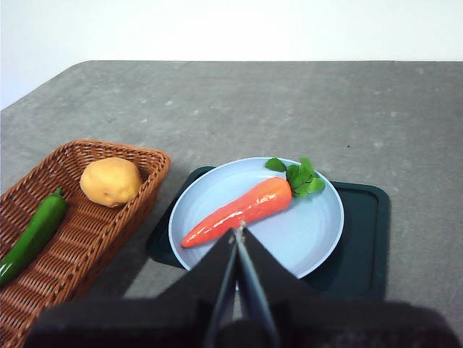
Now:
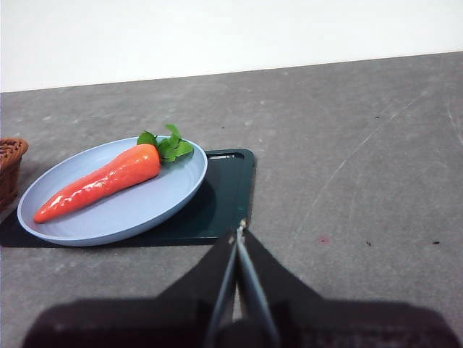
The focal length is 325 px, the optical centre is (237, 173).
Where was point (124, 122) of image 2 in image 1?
[243, 120]
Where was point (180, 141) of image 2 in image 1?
[312, 176]
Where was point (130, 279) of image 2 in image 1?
hidden
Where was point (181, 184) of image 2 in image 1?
[312, 225]
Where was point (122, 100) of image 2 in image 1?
[237, 89]
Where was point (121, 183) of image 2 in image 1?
[256, 216]
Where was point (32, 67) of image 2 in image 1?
[150, 40]
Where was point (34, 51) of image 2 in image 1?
[154, 24]
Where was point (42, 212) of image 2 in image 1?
[189, 240]
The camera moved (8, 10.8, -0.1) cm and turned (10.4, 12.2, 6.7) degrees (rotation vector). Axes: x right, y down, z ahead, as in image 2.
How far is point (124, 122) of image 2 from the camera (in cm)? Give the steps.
Same point in image 1: (243, 120)
Lens distortion: small
Corrected for the turn = (243, 120) rotated by (-10.4, -12.2, -6.7) degrees = (170, 183)
Parallax in y = 183 − 122 = 61 px
Pixels from centre = 183 − 173 = 10 px
Depth = (focal length × move down − pixels from centre × move ahead) ÷ parallax = (325 × 10.8 − 10 × (-0.1)) ÷ 61 = (3510 − (-1)) ÷ 61 = 3511 ÷ 61 = 57.6 cm
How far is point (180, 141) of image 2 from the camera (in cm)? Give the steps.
Same point in image 1: (312, 176)
Lens distortion: small
Corrected for the turn = (312, 176) rotated by (-10.4, -12.2, -6.7) degrees = (245, 230)
Parallax in y = 230 − 141 = 89 px
Pixels from centre = 230 − 173 = 57 px
Depth = (focal length × move down − pixels from centre × move ahead) ÷ parallax = (325 × 10.8 − 57 × (-0.1)) ÷ 89 = (3510 − (-5.7)) ÷ 89 = 3515.7 ÷ 89 = 39.5 cm
